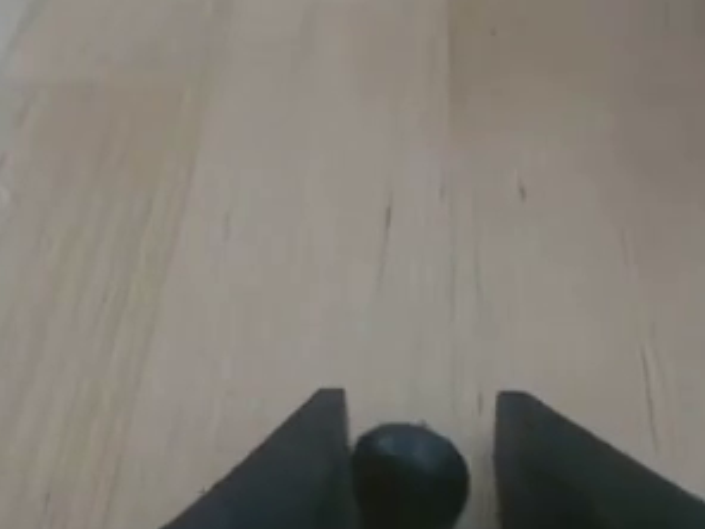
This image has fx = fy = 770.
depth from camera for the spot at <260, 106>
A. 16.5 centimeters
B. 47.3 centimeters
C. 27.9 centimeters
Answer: A
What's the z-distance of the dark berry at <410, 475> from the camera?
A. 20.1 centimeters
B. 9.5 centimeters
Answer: B
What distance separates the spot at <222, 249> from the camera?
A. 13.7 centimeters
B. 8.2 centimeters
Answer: A
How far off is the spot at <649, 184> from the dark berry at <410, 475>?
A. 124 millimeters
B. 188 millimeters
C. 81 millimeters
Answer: C
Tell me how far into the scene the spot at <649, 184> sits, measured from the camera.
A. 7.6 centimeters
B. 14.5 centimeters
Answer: B
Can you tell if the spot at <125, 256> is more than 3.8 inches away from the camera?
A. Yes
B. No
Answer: A
